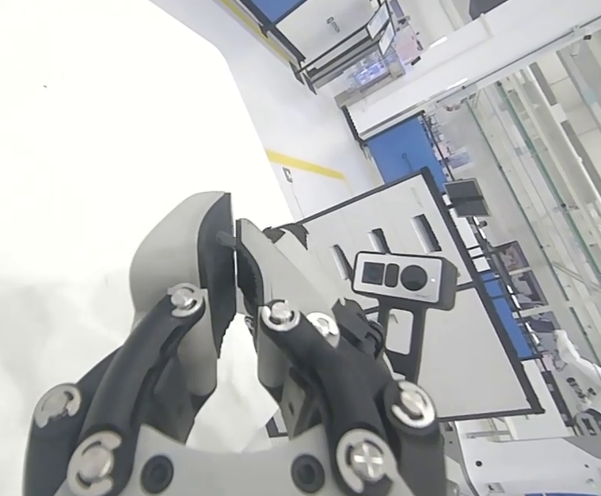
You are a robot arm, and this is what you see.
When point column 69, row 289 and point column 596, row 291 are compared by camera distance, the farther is point column 596, row 291.
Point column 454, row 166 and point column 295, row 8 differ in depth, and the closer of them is point column 295, row 8.
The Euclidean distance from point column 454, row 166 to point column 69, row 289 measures 4.46 metres.
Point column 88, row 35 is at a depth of 0.33 metres.
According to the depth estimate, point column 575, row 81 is 3.67 metres from the camera.
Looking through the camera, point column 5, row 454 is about 0.17 metres away.
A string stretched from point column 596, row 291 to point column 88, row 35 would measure 4.96 metres.
